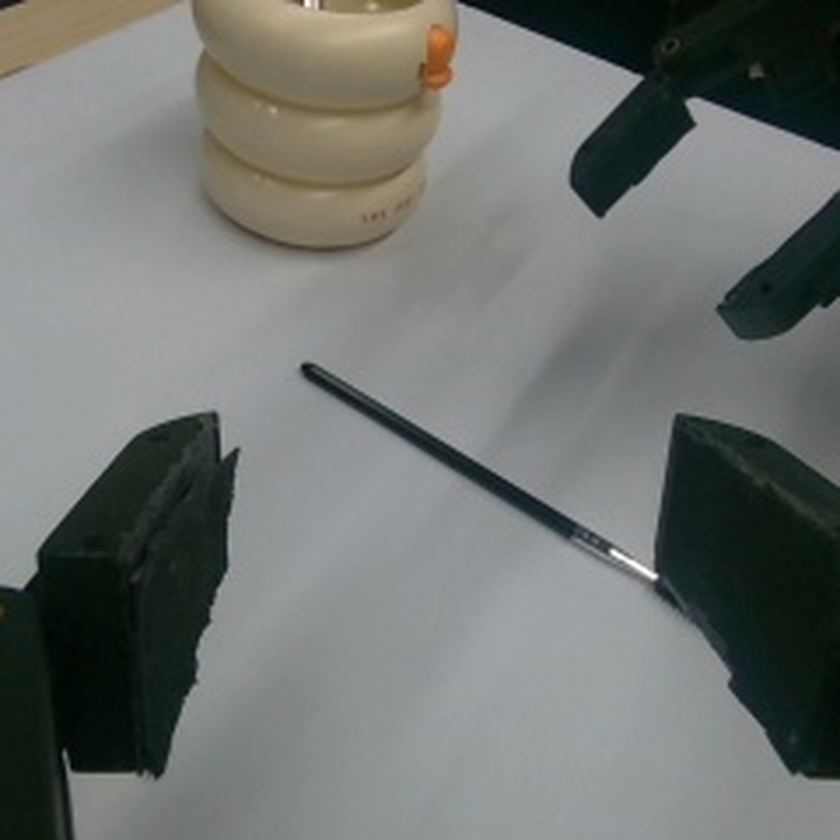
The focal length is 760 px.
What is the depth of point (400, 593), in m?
0.232
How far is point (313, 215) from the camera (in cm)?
30.7
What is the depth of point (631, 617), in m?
0.238
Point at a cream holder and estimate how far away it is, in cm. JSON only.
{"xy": [323, 78], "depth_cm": 26.5}
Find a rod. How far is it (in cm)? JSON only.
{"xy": [544, 516], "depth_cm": 25.4}
